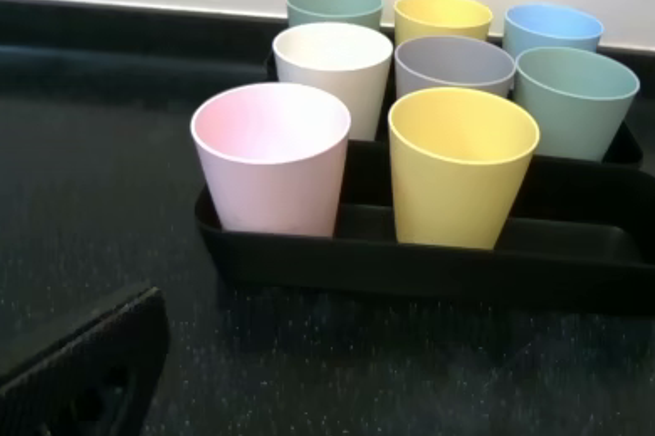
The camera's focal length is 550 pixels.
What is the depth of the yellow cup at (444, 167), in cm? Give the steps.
Real size: about 6.8 cm
Opposite edges: (390, 167), (528, 167)
Size in the image = 528 - 390 = 138 px
Distance from the camera = focal length * real size / size in the image = 550 * 6.8 / 138 = 27.1 cm
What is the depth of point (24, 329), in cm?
26.0
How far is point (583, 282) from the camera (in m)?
0.278
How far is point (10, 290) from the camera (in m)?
0.280
